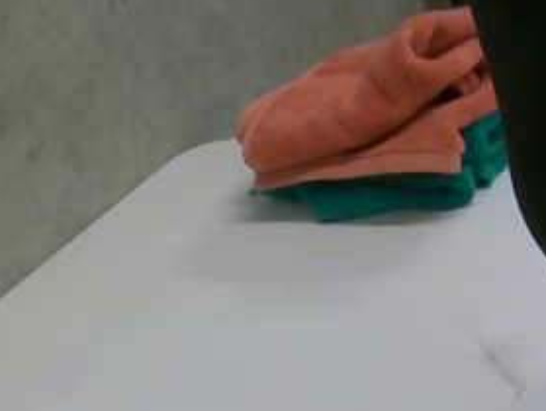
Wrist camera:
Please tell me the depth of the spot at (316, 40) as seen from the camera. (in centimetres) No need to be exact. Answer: 132 centimetres.
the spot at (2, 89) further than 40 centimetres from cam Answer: Yes.
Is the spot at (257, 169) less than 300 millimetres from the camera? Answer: No.
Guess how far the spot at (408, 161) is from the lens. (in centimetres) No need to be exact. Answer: 56 centimetres.
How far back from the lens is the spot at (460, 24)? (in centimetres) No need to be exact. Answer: 59 centimetres.
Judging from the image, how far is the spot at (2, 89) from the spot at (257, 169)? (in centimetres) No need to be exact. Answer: 30 centimetres.
